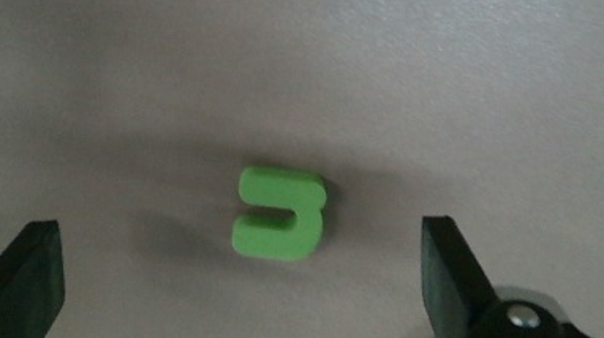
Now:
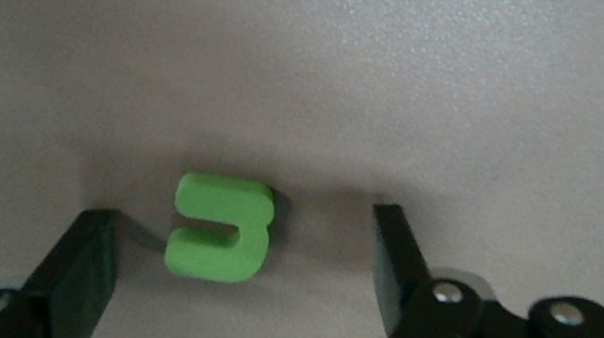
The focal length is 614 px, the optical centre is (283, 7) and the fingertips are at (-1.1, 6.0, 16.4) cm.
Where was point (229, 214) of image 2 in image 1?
[287, 201]
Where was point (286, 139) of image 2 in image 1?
[333, 132]
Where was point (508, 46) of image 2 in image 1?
[525, 41]
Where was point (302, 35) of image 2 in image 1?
[341, 41]
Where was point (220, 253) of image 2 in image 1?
[280, 235]
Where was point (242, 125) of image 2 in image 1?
[293, 121]
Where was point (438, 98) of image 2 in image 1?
[465, 90]
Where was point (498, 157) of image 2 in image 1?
[523, 141]
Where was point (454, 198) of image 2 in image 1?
[485, 180]
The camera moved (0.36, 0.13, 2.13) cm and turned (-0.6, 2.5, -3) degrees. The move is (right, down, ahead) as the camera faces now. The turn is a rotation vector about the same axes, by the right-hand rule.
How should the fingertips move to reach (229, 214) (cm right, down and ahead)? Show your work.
In image 1: (287, 201)
Lens distortion: small
Without the rotation = (287, 201) rotated by (0.6, -2.5, 3) degrees = (250, 193)
Disparity in x = 250 - 229 = 21 px
Pixels from centre = 250 - 283 = -33 px
Depth = (focal length * move right - pixels from centre * move ahead) / disparity = (614 * 0.36 - (-33) * 2.13) / 21 = (221.04 - (-70.29)) / 21 = 291.33 / 21 = 13.9 cm
Right of the camera = (x - centre x) * depth / focal length = (229 - 283) * 13.9 / 614 = -1.2 cm
Down from the camera = (y - centre y) * depth / focal length = (214 - 7) * 13.9 / 614 = 4.7 cm
From the fingertips = (right, down, depth) - fingertips = (-1.2, 4.7, 13.9) - (-1.1, 6.0, 16.4) = (-0.1, -1.3, -2.5) cm
Between the fingers? maybe
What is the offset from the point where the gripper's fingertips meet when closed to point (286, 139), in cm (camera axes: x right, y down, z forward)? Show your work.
In image 1: (333, 132)
Lens distortion: small, but the parallax is too slight for a reliable depth
Depth ≈ 15.1 cm
Right of the camera = (x - centre x) * depth / focal length = (286 - 283) * 15.1 / 614 = 0.1 cm
Down from the camera = (y - centre y) * depth / focal length = (139 - 7) * 15.1 / 614 = 3.2 cm
From the fingertips = (right, down, depth) - fingertips = (0.1, 3.2, 15.1) - (-1.1, 6.0, 16.4) = (1.2, -2.8, -1.3) cm
Between the fingers? no
